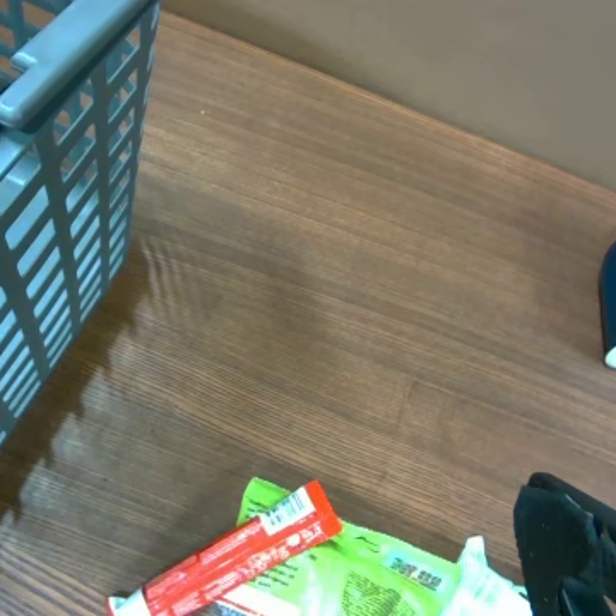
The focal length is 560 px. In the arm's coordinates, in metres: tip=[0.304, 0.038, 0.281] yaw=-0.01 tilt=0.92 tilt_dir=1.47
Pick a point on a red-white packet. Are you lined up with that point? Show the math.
Red-white packet: pixel (296, 524)
Spot straight below the gripper: (182, 561)
Offset right in the image ~ 0.068 m
Offset up in the image ~ 0.022 m
Image right, in the arm's axes = (cos(yaw), sin(yaw)) = (cos(-0.01), sin(-0.01)) = (1.000, -0.010)
Image up, in the arm's axes = (-sin(yaw), cos(yaw)) = (0.010, 1.000)
Move = offset right * image right + offset up * image up = 0.068 * (1.000, -0.010) + 0.022 * (0.010, 1.000) = (0.068, 0.021) m
New position = tip + move = (0.304, 0.038) + (0.068, 0.021) = (0.372, 0.059) m
Length of the move = sqrt(0.068**2 + 0.021**2) = 0.071 m
Lined up (within 0.02 m)? 0.071 >= 0.02, so no
